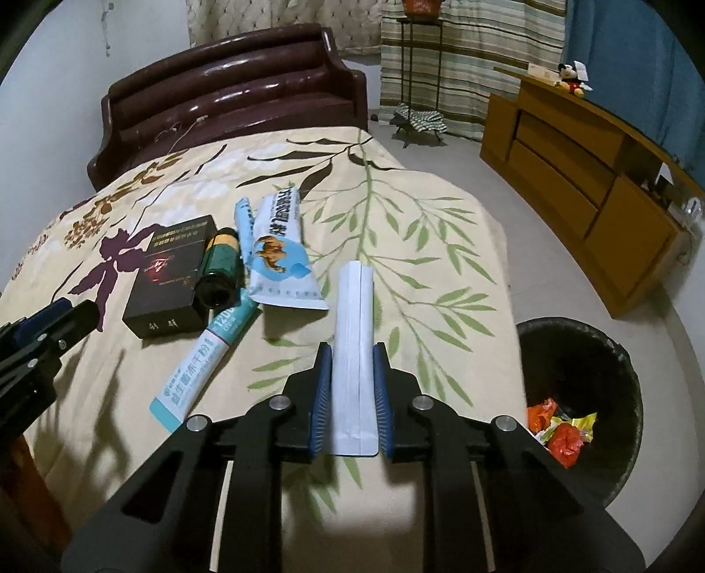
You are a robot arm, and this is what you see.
**Question:** Compute the depth of the long flat white paper sachet near x=354, y=353 in camera coordinates. Use a full sentence.
**Answer:** Judging by eye, the long flat white paper sachet near x=354, y=353 is 11.5 centimeters from the camera.

**Question:** How far away from the viewer does the floral bedspread near x=419, y=247 sit? Use a full sentence.
**Answer:** The range from the camera to the floral bedspread near x=419, y=247 is 17.4 centimeters.

**Question:** How long would a straight line from the long flat white paper sachet near x=354, y=353 to the floral bedspread near x=419, y=247 be? Use a full sentence.
**Answer:** Measured point to point, the long flat white paper sachet near x=354, y=353 and the floral bedspread near x=419, y=247 are 9.1 centimeters apart.

**Question:** Depth check: is the spot at x=492, y=307 in front of the spot at x=478, y=264 from the camera's point of view?
**Answer:** yes

**Question:** Distance of the spot at x=495, y=76 from the lens? Use a full sentence.
**Answer:** The spot at x=495, y=76 appears at a camera distance of 130.2 centimeters.

